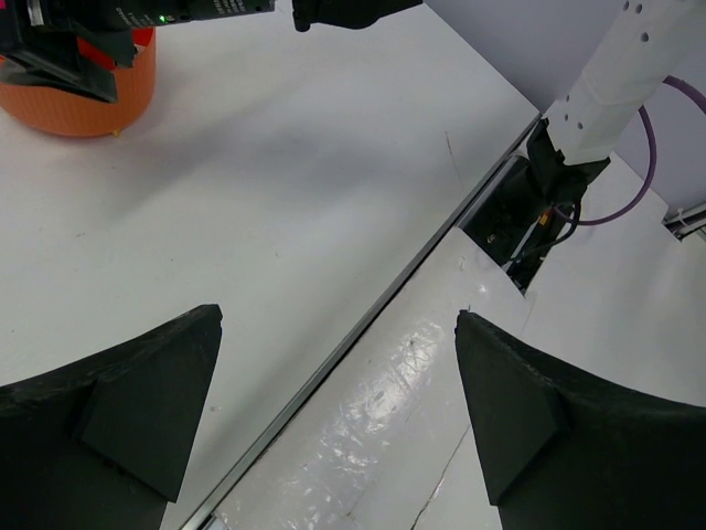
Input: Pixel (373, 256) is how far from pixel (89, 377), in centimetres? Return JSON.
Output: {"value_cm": 41.5}
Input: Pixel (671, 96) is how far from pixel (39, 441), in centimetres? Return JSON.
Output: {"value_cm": 84.8}
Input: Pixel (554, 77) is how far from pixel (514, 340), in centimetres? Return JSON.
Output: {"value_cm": 77.3}
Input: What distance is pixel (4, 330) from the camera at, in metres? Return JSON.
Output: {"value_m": 0.335}
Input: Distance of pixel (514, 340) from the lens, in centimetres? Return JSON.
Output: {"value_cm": 11.0}
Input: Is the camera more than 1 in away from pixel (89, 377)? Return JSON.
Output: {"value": true}
